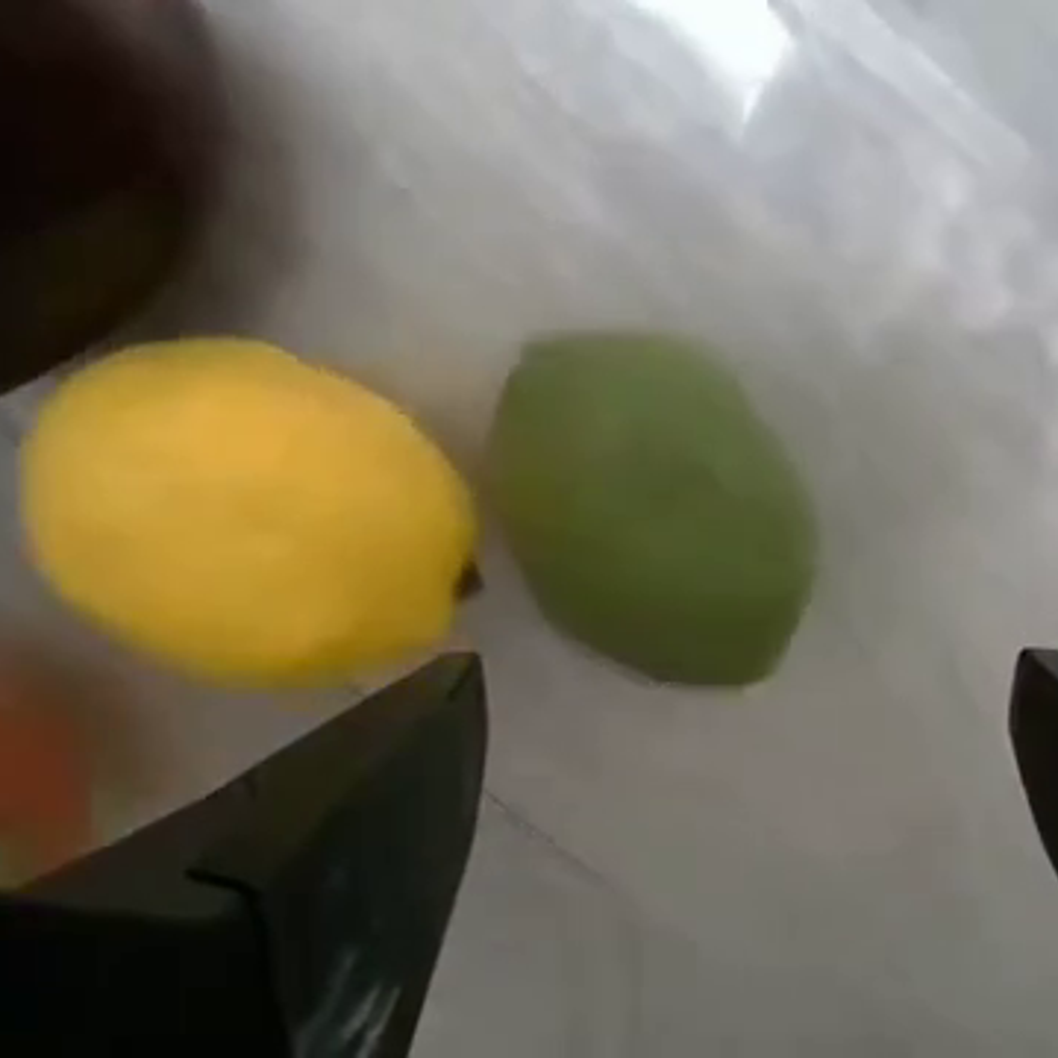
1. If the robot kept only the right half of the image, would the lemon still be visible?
no
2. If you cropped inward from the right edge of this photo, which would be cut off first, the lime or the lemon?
the lime
